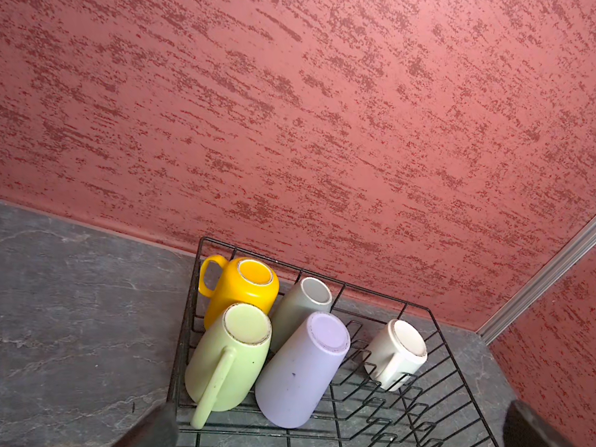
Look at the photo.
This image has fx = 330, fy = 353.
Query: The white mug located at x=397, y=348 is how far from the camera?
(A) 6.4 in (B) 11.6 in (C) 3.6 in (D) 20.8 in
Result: D
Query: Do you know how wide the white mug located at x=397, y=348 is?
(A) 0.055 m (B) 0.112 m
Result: B
